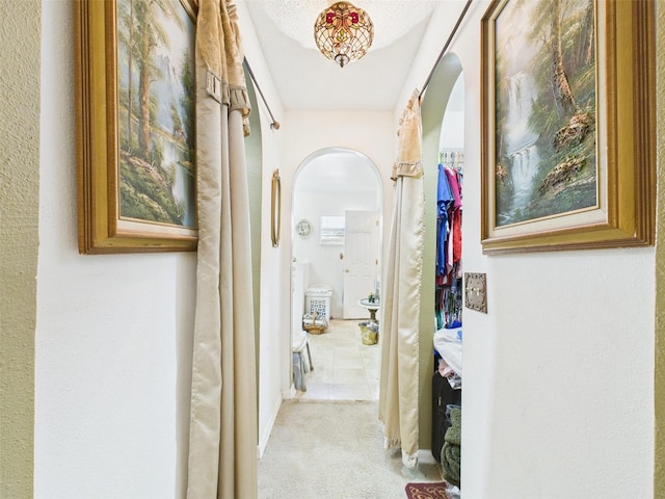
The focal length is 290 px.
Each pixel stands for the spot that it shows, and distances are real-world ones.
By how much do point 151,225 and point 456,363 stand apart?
147cm

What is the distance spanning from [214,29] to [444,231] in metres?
1.57

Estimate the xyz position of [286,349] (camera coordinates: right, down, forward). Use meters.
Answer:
(-0.40, 0.87, 2.49)

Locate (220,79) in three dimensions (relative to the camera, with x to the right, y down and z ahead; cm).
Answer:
(-37, -57, 95)

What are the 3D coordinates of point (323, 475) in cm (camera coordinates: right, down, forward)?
(-5, 131, 166)

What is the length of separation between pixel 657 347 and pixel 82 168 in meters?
0.92

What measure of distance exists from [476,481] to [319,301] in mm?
4195

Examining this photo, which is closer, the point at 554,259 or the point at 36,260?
the point at 36,260

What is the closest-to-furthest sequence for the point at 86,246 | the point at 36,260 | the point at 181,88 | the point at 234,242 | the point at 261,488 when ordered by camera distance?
the point at 36,260, the point at 86,246, the point at 181,88, the point at 234,242, the point at 261,488

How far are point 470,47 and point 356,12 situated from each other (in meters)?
0.52

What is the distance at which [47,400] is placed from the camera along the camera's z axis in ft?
1.53

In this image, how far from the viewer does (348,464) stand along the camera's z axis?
5.73 feet

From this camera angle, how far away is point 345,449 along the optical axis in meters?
1.87

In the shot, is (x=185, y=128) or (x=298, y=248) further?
(x=298, y=248)

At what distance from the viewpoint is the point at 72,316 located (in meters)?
0.51

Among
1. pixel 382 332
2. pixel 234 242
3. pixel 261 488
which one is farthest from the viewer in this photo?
pixel 382 332

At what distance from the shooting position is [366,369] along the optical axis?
10.5 feet

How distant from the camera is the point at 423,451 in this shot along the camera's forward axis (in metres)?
1.78

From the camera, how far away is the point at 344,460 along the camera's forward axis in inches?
70.0

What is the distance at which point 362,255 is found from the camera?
17.9 ft

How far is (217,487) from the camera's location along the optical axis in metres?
0.94

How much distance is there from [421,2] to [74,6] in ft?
4.91

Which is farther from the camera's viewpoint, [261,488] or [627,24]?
[261,488]
